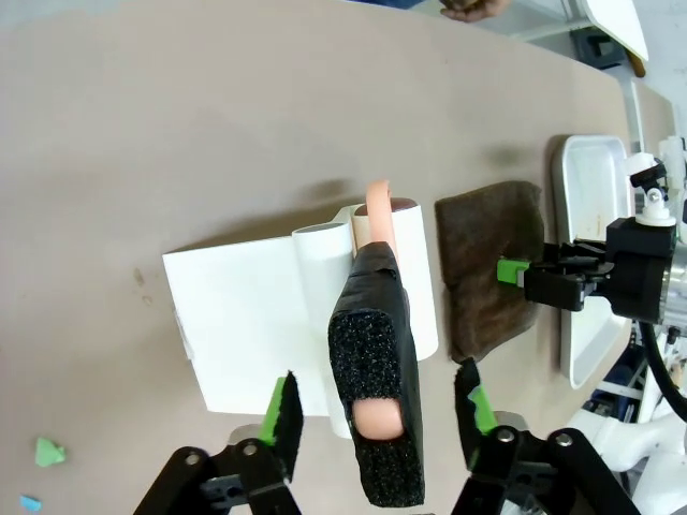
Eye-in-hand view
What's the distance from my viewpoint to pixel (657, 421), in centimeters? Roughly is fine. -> 61
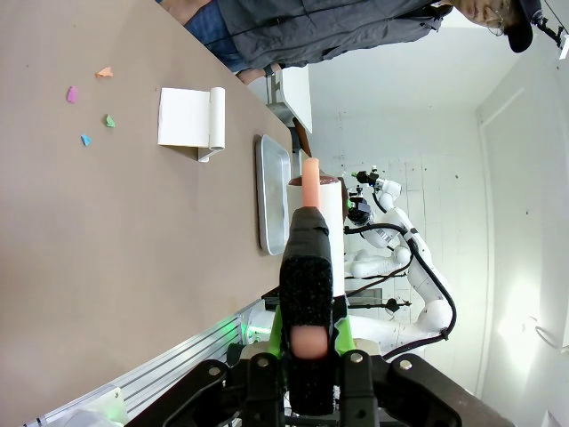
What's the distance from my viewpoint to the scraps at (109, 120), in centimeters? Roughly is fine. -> 38
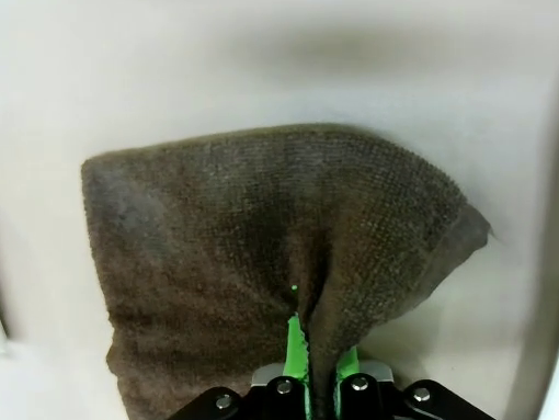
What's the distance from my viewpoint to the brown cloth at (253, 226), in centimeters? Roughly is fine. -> 13
